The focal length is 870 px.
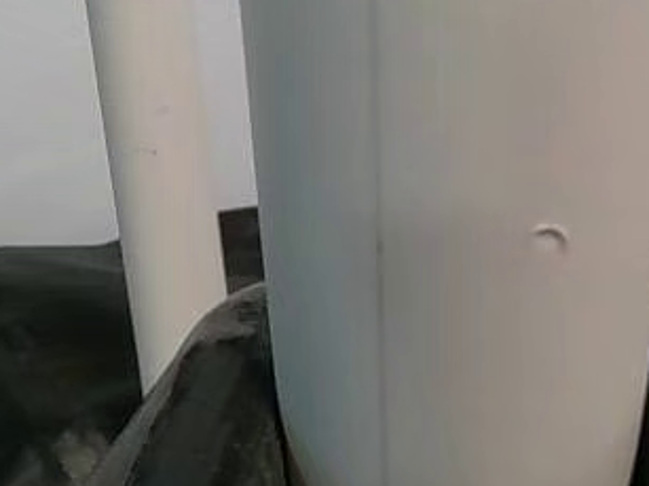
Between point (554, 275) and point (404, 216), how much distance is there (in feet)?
0.038

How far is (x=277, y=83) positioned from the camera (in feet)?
0.207

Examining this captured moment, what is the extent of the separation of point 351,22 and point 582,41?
0.051 ft

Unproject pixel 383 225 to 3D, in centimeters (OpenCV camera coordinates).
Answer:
(0.4, -0.1, 6.1)

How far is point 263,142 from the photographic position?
67mm

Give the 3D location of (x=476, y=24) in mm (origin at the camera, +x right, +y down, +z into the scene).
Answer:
(10, -14, 56)

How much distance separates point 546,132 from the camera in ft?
0.190

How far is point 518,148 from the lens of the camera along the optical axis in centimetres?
5.8

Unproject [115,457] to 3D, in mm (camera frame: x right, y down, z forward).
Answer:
(-16, 16, 67)

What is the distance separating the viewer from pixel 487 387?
6.3 centimetres

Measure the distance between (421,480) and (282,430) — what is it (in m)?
0.013

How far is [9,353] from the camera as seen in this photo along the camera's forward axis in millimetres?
522

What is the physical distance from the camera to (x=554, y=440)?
0.215ft

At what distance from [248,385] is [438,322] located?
1.9cm

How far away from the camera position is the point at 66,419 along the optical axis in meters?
0.464

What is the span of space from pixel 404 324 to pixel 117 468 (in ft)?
0.079

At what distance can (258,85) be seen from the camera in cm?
6.6
